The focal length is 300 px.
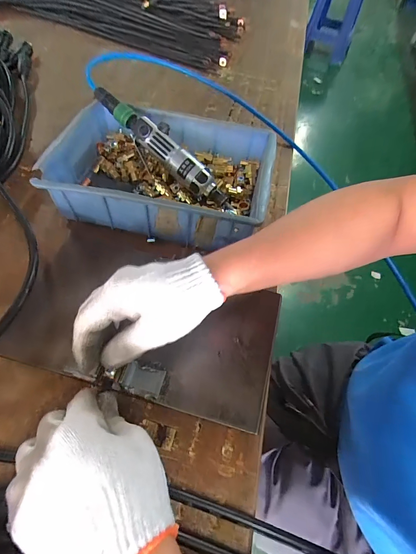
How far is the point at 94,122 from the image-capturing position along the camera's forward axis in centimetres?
48.8

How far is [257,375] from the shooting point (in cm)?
32.9

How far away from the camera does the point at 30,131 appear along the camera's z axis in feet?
1.84

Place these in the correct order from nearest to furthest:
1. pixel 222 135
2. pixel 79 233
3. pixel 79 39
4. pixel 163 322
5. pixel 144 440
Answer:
pixel 144 440
pixel 163 322
pixel 79 233
pixel 222 135
pixel 79 39

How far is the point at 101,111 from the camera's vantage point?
48.7cm

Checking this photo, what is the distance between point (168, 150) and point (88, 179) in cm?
13.6

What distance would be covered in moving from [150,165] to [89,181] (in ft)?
0.32

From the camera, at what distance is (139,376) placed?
0.31 meters

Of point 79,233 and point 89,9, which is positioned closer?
point 79,233

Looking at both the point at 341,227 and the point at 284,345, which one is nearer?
the point at 341,227

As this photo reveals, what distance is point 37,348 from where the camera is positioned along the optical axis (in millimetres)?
323

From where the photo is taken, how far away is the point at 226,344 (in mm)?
346

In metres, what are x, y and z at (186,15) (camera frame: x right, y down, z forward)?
(-0.061, -0.731, 0.870)

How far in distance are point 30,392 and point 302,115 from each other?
2.42 m

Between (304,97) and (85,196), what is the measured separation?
2466mm

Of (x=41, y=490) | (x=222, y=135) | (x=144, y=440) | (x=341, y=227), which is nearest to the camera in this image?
(x=41, y=490)

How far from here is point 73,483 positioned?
193mm

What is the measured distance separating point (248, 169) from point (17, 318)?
389mm

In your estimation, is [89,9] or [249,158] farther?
[89,9]

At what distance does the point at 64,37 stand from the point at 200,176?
674 mm

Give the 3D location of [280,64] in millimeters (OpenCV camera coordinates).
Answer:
(178, -524, 774)

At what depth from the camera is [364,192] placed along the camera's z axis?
0.34 metres

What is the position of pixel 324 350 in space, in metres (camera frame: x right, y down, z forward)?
(0.201, 0.128, 0.532)
